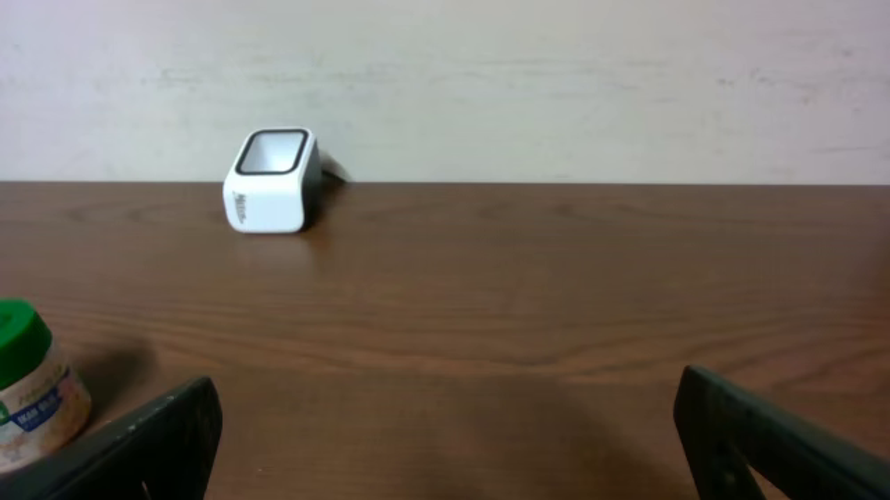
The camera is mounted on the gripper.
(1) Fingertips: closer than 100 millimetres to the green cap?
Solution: no
